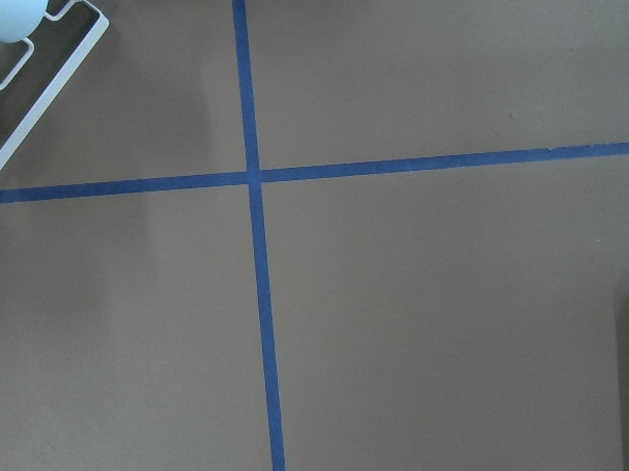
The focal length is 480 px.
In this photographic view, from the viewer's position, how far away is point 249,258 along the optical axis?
0.355 m

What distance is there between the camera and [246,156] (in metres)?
0.354

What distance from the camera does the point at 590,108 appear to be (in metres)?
0.362

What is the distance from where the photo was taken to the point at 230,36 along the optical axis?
34.9 cm

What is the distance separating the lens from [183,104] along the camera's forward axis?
34.9cm

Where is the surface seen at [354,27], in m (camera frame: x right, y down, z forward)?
(0.029, -0.152, 0.352)

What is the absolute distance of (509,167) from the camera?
0.360m

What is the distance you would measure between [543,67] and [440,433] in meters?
0.287

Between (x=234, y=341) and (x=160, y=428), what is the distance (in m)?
0.087

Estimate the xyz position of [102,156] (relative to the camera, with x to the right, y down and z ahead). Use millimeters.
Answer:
(-153, -57, 348)

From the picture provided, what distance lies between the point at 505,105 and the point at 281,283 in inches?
8.39

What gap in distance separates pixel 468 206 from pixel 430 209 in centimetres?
2.9

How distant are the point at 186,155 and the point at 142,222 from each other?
2.27 inches

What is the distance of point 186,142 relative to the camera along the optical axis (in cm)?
35.0

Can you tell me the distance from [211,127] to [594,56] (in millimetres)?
291

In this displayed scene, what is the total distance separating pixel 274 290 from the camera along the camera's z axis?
1.172ft

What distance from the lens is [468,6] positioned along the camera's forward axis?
1.166 ft

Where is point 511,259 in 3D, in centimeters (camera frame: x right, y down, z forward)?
(14.9, 1.8, 36.3)
